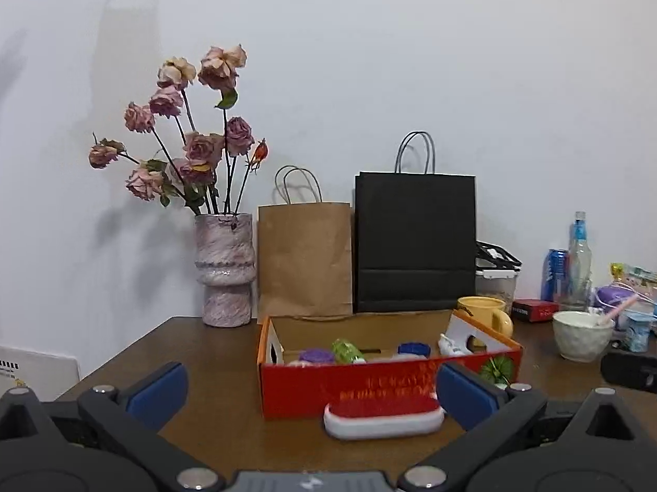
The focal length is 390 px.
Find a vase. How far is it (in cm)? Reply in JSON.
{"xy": [223, 237], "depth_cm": 77.8}
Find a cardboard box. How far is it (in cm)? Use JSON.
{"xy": [290, 390], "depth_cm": 41.7}
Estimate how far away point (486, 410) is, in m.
0.10
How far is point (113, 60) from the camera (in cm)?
85.4
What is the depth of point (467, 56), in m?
0.82
